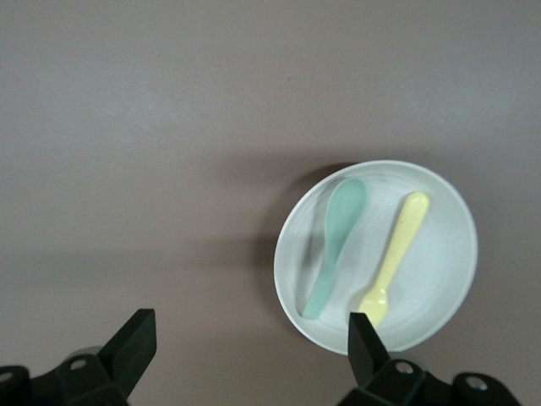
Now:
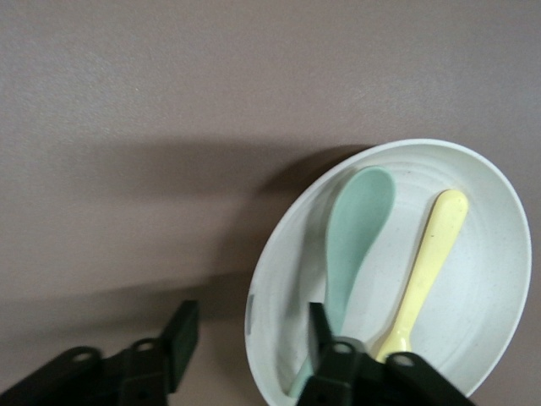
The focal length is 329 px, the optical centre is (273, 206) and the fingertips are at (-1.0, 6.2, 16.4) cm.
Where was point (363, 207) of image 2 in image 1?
[346, 203]
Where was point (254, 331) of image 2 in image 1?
[280, 274]
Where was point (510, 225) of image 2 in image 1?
[460, 217]
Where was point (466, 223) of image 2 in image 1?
[429, 214]
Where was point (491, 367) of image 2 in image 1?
[449, 318]
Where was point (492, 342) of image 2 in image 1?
[450, 298]
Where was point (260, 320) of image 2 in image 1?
[284, 268]
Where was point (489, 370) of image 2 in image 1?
[447, 319]
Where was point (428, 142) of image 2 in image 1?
[393, 162]
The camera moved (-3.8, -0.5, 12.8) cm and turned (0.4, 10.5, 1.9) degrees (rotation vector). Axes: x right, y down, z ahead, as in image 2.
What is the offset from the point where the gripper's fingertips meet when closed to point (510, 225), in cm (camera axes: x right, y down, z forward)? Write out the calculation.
Match in image 1: (460, 217)
Lens distortion: small
With the camera's turn undone = (460, 217) rotated by (-0.4, -10.5, -1.9) degrees = (387, 214)
Shift in x = 387 − 510 = -123 px
Pixels from centre = 387 − 273 = 114 px
Depth = (focal length × move right − pixels from centre × move ahead) / shift = (329 × (-3.8) − 114 × 12.8) / (-123) = (-1250.2 − 1459.2) / (-123) = -2709.4 / (-123) = 22.0 cm
Right of the camera ≈ 16.1 cm
Down from the camera ≈ 1.3 cm
From the fingertips = (right, down, depth) − fingertips = (16.1, 1.3, 22.0) − (-1.0, 6.2, 16.4) = (17.1, -4.9, 5.6) cm
Would the fingertips close on that exact spot? no
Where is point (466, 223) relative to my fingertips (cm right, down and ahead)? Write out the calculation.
Match in image 1: (429, 214)
Lens distortion: small
With the camera's turn undone = (429, 214) rotated by (-0.4, -10.5, -1.9) degrees = (361, 212)
Shift in x = 361 − 466 = -105 px
Pixels from centre = 361 − 273 = 88 px
Depth = (focal length × move right − pixels from centre × move ahead) / shift = (329 × (-3.8) − 88 × 12.8) / (-105) = (-1250.2 − 1126.4) / (-105) = -2376.6 / (-105) = 22.6 cm
Right of the camera ≈ 13.4 cm
Down from the camera ≈ 1.2 cm
From the fingertips = (right, down, depth) − fingertips = (13.4, 1.2, 22.6) − (-1.0, 6.2, 16.4) = (14.4, -5.0, 6.2) cm
Would the fingertips close on that exact spot? no
